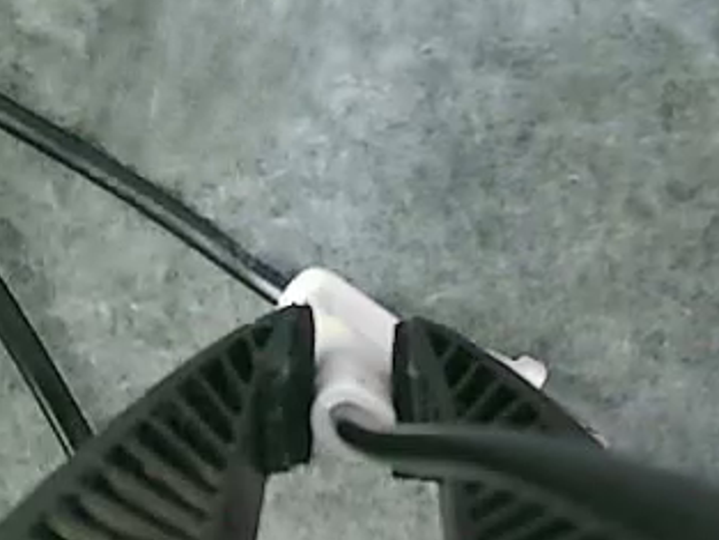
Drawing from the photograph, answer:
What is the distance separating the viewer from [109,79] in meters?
0.183

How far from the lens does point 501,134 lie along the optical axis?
0.595ft

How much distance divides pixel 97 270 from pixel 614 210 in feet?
0.301

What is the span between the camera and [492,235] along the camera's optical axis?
184 millimetres

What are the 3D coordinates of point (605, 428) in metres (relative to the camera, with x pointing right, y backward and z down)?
(0.043, -0.187, 0.028)

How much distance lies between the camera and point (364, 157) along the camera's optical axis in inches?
7.20

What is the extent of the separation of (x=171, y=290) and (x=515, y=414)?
89 millimetres

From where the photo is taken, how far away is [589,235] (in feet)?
0.600

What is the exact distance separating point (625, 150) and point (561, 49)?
0.021 m

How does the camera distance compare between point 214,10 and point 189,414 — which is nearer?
point 189,414

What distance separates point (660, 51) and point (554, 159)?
2.6 cm

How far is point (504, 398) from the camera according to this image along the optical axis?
4.60 inches

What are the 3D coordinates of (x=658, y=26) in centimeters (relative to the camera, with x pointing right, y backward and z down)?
(5.2, -17.8, -4.3)

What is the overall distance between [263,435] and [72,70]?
0.309 ft

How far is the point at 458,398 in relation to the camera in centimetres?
11.7

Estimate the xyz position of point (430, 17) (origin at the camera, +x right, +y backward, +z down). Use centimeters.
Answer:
(1.2, -18.0, -4.4)

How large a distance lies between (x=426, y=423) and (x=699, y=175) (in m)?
0.090

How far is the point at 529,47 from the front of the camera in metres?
0.180

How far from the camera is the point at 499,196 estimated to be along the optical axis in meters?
0.183

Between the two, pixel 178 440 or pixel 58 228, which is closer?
pixel 178 440

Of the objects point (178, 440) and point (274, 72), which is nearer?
point (178, 440)
